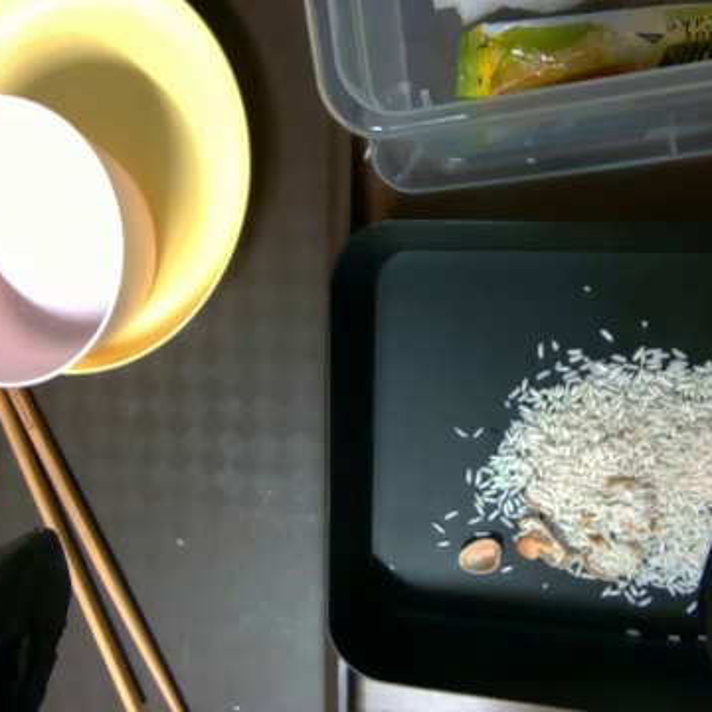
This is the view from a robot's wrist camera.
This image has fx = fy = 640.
The left/right displacement of the green-yellow wrapper relative to the tool tip is 5.3 centimetres to the right.
The distance separating the yellow plate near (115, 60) from the fingertips is 28.7 centimetres.
From the viewpoint of this photo, the black tray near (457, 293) is 27.5 centimetres away.
The side-to-side move that centers the gripper on the black tray is 3.4 centimetres to the right.
Along the gripper's pointing direction, the green-yellow wrapper lies ahead of the fingertips by 19.4 centimetres.
